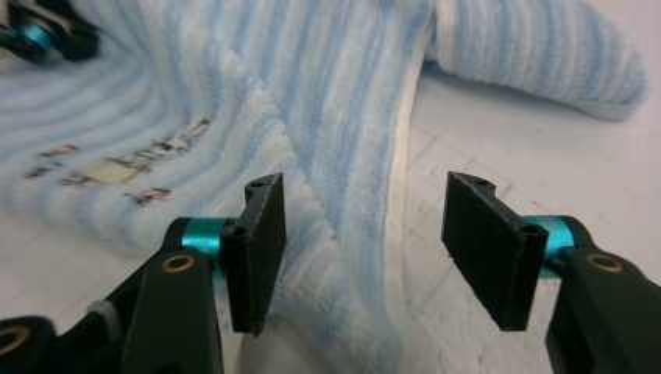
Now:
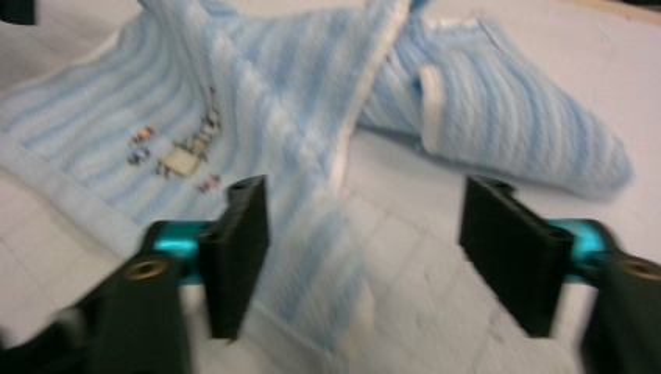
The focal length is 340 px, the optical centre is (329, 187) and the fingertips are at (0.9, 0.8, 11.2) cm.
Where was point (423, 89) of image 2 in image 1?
[437, 14]
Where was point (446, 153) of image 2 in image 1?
[461, 73]
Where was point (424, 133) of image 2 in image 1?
[440, 55]
